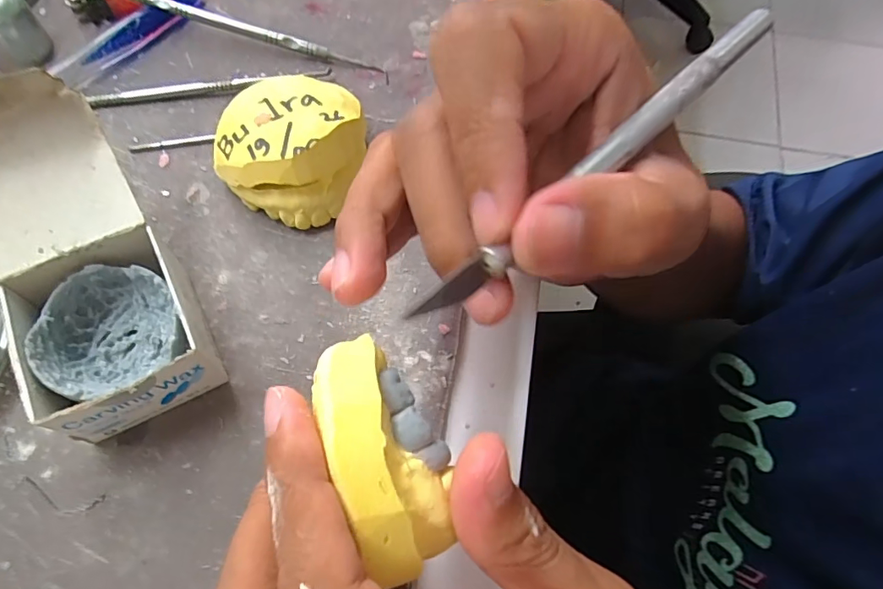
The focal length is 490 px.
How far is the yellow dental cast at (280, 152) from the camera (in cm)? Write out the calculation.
Edges: (293, 75), (293, 229)
Physical size ≈ 6.4 cm
Apparent size = 229 - 75 = 154 px
Distance from the camera = focal length × physical size / apparent size = 490 × 6.4 / 154 = 20.4 cm
